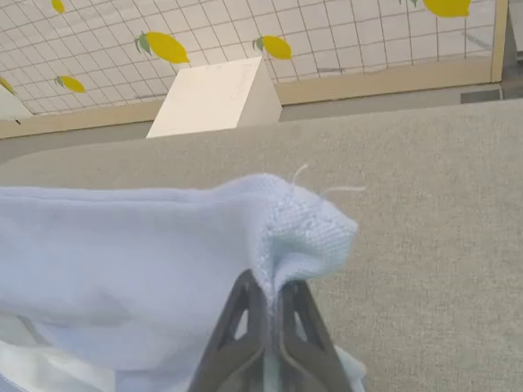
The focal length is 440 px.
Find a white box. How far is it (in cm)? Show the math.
Position in the image: (221, 96)
Endpoints: (163, 103), (275, 89)
Size in pixels = √((275 − 163)² + (103 − 89)²) = 113 px
Physical size ≈ 23.8 cm
Depth = focal length × physical size / size in pixels = 440 × 23.8 / 113 = 92.7 cm
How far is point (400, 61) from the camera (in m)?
0.824
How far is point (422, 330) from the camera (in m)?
0.291
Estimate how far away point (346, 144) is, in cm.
41.0
